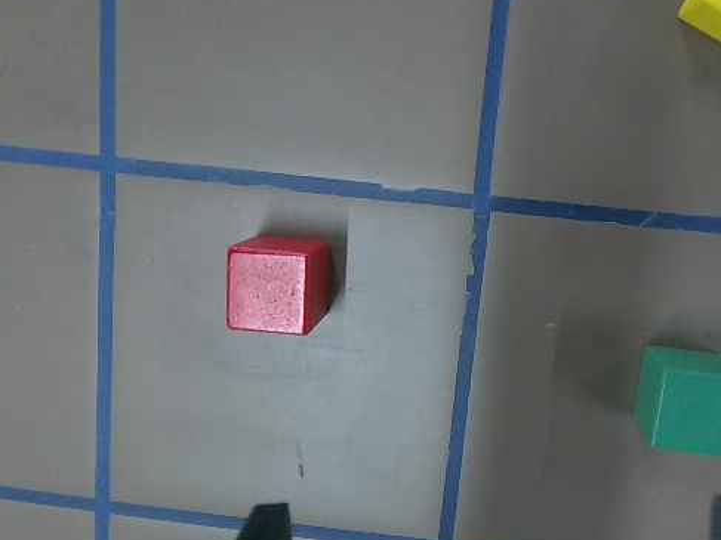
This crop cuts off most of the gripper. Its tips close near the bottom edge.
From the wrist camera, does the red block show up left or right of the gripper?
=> The answer is left.
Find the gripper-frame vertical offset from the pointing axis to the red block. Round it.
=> You need 3 centimeters up.
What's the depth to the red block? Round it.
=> Around 39 centimeters.
